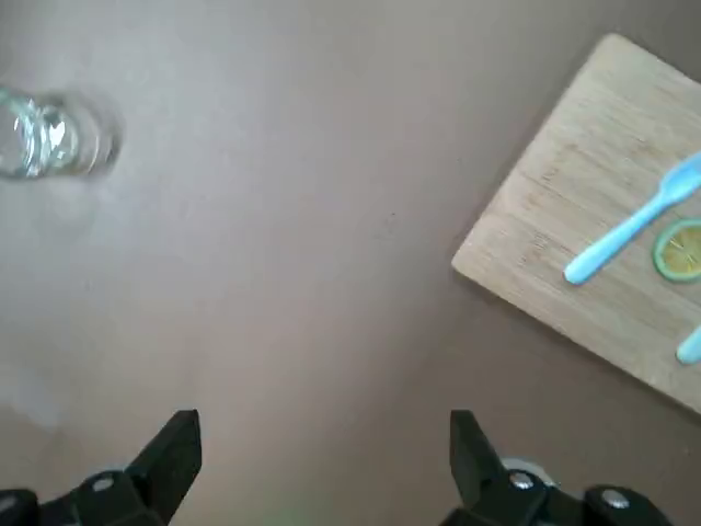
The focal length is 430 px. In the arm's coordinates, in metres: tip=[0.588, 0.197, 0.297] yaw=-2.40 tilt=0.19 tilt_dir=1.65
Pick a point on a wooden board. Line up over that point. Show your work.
Wooden board: pixel (624, 123)
Spot straight below the gripper: (377, 244)
Offset right in the image ≈ 0.215 m
Offset up in the image ≈ 0.115 m
Image right, in the arm's axes = (cos(yaw), sin(yaw)) = (cos(-2.40), sin(-2.40)) = (-0.737, -0.675)
Image up, in the arm's axes = (-sin(yaw), cos(yaw)) = (0.675, -0.737)
Move = offset right * image right + offset up * image up = 0.215 * (-0.737, -0.675) + 0.115 * (0.675, -0.737) = (-0.081, -0.230) m
Goal = tip + move = (0.588, 0.197) + (-0.081, -0.230) = (0.507, -0.033) m
Distance to move = sqrt((-0.081)^2 + (-0.230)^2) = 0.244 m
Already lined up (within 0.02 m)? 0.244 >= 0.02, so no
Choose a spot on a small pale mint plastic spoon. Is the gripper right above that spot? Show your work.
Small pale mint plastic spoon: pixel (680, 183)
Spot straight below the gripper: (377, 244)
Offset right in the image ≈ 0.268 m
Offset up in the image ≈ 0.063 m
Image right, in the arm's axes = (cos(yaw), sin(yaw)) = (cos(-2.40), sin(-2.40)) = (-0.737, -0.675)
Image up, in the arm's axes = (-sin(yaw), cos(yaw)) = (0.675, -0.737)
Move = offset right * image right + offset up * image up = 0.268 * (-0.737, -0.675) + 0.063 * (0.675, -0.737) = (-0.155, -0.227) m
Goal = tip + move = (0.588, 0.197) + (-0.155, -0.227) = (0.433, -0.030) m
Distance to move = sqrt((-0.155)^2 + (-0.227)^2) = 0.275 m
Lined up (within 0.02 m)? 0.275 >= 0.02, so no
